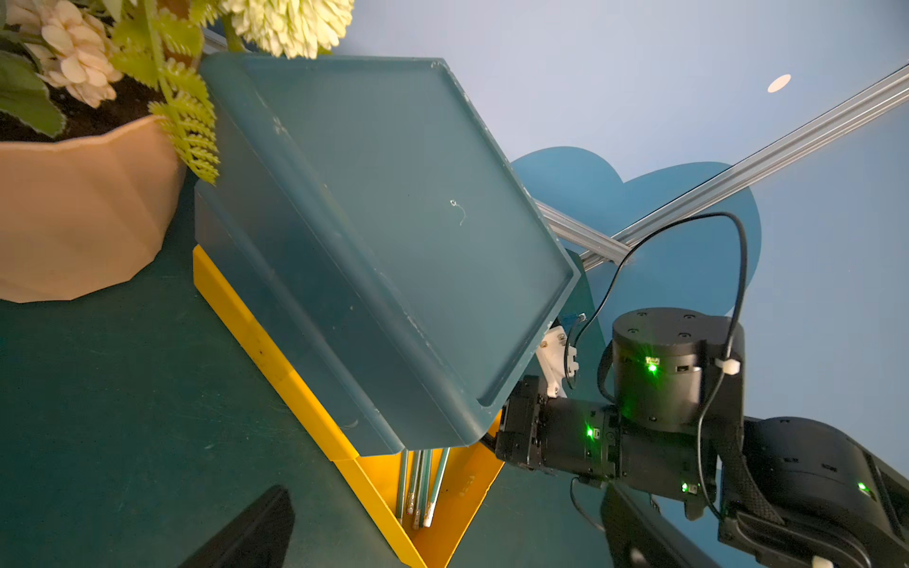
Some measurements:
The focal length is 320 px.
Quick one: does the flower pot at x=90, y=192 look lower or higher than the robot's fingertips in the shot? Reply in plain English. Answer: In the shot, the flower pot at x=90, y=192 appears higher than the robot's fingertips.
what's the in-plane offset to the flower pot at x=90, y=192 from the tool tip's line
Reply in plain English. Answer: Shift 0.182 meters to the left and 0.056 meters up.
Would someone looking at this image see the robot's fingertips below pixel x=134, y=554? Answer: No.
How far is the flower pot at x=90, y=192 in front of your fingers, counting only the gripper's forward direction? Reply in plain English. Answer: About 0.101 meters.
